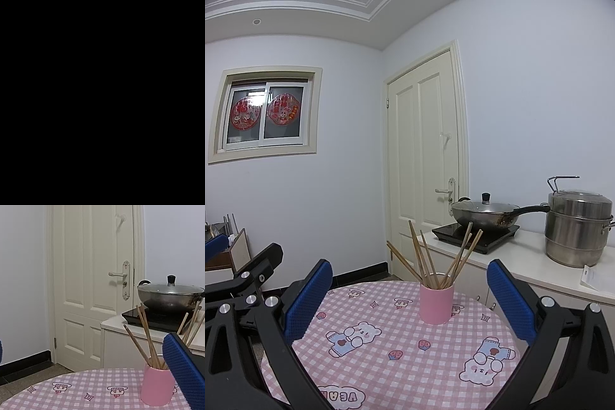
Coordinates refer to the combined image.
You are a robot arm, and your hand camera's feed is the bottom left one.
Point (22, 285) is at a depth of 166 centimeters.
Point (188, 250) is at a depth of 102 centimeters.
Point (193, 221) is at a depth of 97 centimeters.
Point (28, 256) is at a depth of 166 centimeters.
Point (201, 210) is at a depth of 92 centimeters.
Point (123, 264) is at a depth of 130 centimeters.
